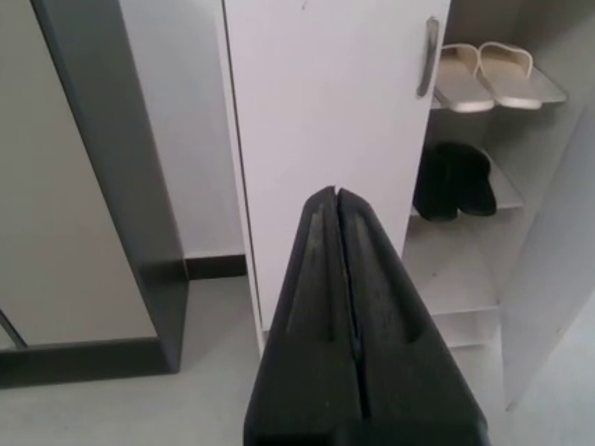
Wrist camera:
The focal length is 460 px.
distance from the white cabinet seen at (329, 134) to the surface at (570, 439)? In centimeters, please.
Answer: 79 cm
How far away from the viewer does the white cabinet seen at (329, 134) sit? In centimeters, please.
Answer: 62 cm
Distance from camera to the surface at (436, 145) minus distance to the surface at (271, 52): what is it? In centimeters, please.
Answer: 38 cm
